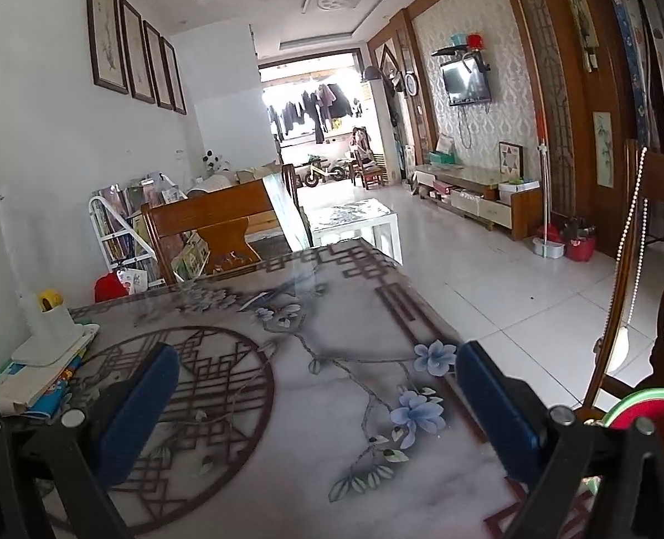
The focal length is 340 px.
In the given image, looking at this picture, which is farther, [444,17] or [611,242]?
[444,17]

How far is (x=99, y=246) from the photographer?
1.080m

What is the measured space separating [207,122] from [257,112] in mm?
573

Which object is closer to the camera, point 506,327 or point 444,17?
point 506,327

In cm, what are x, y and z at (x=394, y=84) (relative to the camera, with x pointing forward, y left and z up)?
(422.7, -89.7, 257.9)

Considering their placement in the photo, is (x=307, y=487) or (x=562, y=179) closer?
(x=307, y=487)

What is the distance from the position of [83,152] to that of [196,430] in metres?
1.250

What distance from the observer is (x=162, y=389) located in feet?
0.299

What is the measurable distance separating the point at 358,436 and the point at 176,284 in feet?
2.160

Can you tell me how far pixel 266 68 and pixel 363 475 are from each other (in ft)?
17.297

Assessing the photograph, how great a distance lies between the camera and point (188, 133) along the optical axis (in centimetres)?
290.5

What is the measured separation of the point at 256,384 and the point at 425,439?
21.9 cm

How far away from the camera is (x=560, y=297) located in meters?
1.551

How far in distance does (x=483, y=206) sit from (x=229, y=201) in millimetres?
2407

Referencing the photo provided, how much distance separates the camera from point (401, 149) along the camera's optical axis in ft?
15.575

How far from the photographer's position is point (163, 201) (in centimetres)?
162.9

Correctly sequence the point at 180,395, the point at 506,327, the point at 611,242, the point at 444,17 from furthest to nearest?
the point at 444,17 > the point at 611,242 > the point at 506,327 > the point at 180,395

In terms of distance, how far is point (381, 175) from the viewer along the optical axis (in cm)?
490.9

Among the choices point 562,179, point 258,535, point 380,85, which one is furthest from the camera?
point 380,85

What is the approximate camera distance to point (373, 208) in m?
2.438

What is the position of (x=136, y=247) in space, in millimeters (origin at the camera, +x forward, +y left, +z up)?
(1128, 731, 73)

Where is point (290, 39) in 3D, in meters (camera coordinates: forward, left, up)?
(3.840, 0.539, 3.120)

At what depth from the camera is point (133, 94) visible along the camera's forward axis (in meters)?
1.567
